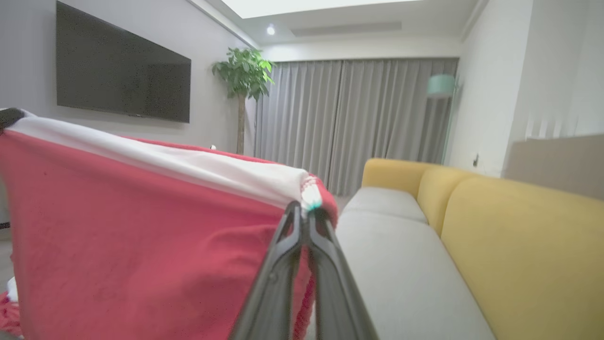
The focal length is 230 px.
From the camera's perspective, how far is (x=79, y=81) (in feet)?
5.545

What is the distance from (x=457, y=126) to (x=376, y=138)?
1.103 metres

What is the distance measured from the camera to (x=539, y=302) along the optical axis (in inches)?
17.95

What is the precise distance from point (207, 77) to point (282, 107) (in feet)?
4.480

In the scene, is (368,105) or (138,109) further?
(368,105)

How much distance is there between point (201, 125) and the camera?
299.8 centimetres

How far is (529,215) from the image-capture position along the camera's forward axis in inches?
23.18

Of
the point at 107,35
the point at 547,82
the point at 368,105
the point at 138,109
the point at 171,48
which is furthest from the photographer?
the point at 368,105

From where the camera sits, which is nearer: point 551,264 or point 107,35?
point 551,264

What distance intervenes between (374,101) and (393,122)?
16.27 inches

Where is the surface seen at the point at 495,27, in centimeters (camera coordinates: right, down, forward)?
(159.8, -133.7, 182.1)

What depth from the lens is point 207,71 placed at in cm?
291.7

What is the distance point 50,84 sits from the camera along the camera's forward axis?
5.177ft

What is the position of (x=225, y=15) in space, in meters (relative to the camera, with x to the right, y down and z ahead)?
(-1.020, -2.303, 3.025)

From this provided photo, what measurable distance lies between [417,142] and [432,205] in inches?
81.52

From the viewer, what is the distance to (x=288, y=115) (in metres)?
3.981

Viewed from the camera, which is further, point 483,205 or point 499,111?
point 499,111

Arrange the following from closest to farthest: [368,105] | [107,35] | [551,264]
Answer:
[551,264] → [107,35] → [368,105]

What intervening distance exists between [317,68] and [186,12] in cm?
195.0

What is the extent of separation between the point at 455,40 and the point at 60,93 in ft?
13.842

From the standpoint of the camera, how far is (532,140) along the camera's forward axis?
1.139m

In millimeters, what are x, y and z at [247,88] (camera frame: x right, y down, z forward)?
(-777, -1419, 3272)

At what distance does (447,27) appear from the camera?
284.5cm
